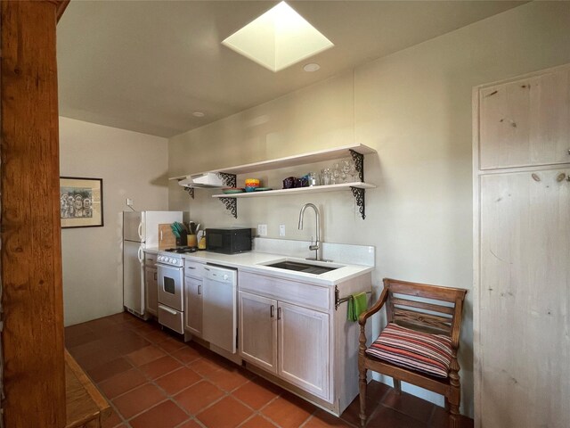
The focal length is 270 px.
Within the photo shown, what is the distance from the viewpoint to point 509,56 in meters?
1.68

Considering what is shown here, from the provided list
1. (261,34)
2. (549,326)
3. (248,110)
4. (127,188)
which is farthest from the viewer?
(127,188)

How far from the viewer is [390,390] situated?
6.81ft

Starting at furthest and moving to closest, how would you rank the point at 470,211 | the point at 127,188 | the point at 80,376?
the point at 127,188
the point at 470,211
the point at 80,376

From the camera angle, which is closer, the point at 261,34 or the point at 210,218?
the point at 261,34

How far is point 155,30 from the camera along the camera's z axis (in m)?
1.80

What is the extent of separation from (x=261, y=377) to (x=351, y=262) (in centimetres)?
123

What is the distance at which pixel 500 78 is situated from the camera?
172 centimetres

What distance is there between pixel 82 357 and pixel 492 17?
14.1 feet

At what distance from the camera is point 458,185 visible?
1.86 m

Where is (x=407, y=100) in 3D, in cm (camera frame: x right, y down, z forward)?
(94, -87, 207)

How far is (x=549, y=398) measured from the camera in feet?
4.30

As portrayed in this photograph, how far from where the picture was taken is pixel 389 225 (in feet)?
7.07

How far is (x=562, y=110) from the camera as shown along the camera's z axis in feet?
4.22

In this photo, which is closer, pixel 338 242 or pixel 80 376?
pixel 80 376

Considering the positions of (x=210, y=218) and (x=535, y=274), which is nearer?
(x=535, y=274)

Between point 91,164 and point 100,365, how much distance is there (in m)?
2.46

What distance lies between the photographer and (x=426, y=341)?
168 centimetres

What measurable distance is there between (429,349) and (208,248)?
2.42 meters

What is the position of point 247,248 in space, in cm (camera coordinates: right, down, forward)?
(-43, 39, 306)

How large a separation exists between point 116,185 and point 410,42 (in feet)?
12.6

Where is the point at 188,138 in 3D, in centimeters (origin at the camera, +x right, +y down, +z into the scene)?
(-146, -113, 407)

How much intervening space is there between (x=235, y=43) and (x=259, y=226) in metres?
1.78
